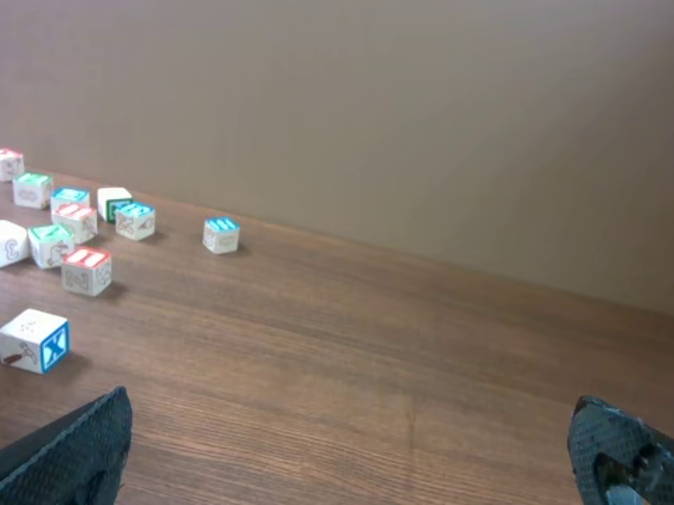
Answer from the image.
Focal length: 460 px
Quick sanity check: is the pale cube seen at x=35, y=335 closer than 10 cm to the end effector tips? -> no
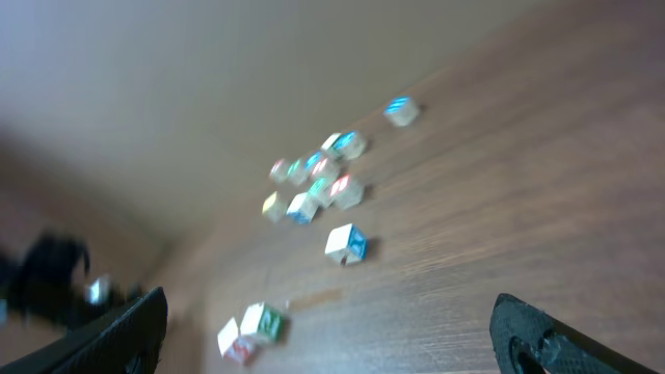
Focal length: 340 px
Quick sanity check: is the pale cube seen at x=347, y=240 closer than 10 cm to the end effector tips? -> no
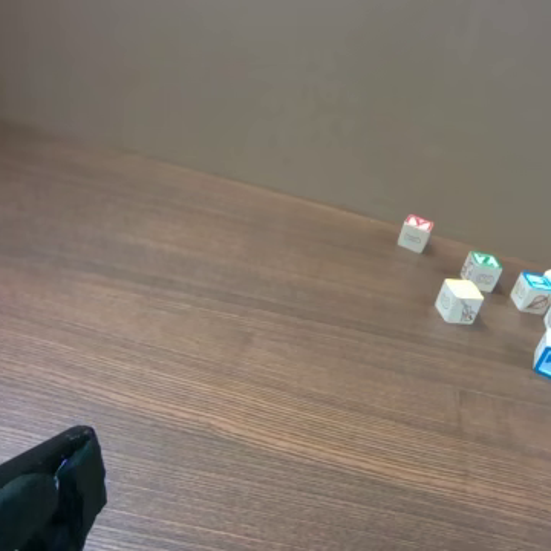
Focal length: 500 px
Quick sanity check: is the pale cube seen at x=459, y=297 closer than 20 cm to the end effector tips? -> no
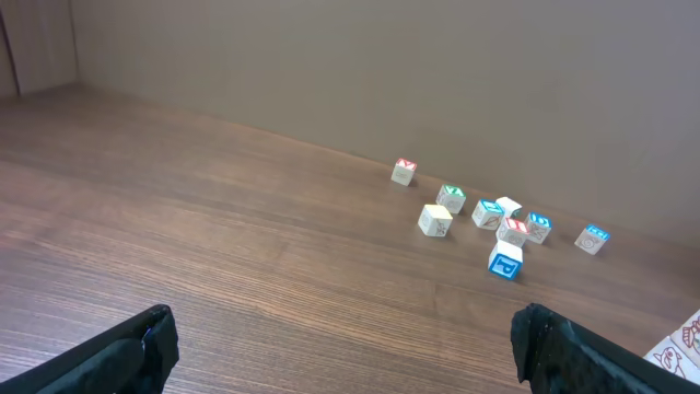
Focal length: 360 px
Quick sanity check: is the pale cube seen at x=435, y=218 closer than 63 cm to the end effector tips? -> yes
